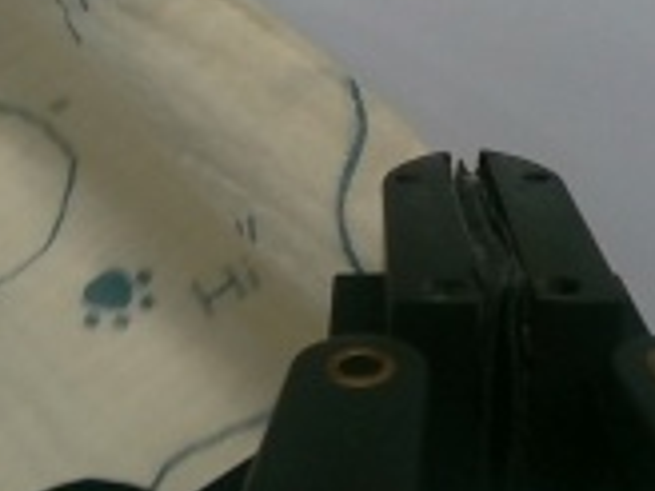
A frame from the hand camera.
Query: What's the depth to the surface at column 217, row 261?
Result: Its depth is about 19.1 centimetres.
Query: How far into the scene is the surface at column 165, row 37, counting from the camera?
Result: The camera is 19.4 centimetres from the surface at column 165, row 37.
Query: I'd like to know which is nearer the camera: the surface at column 513, row 89 or the surface at column 357, row 345.
Result: Should be the surface at column 357, row 345.
Query: What is the direct line distance between the surface at column 513, row 89 and the surface at column 489, row 113?
Result: approx 0.9 centimetres
Query: I want to know how far the surface at column 89, row 137 is from the camera.
Result: I'd say 21.3 centimetres.
Query: The surface at column 217, row 261 to the surface at column 89, row 137, how far?
Result: Roughly 5.0 centimetres.
